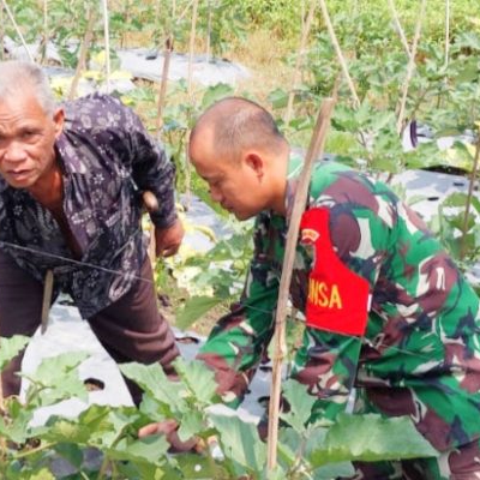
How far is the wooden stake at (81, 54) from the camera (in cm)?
240.0
